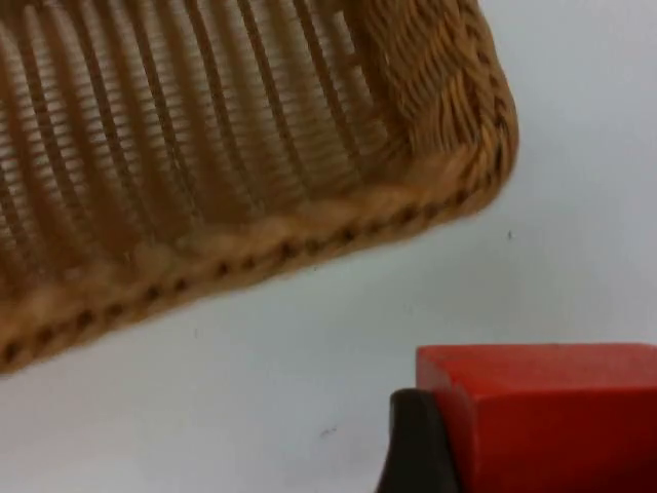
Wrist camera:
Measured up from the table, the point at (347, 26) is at 1.0 inches.
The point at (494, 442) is 12.2 inches above the table.
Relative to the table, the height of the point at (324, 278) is 0.0 inches.
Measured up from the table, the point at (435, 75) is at 2.4 inches.
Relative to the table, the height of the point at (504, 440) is 12.3 inches.
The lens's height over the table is 15.7 inches.
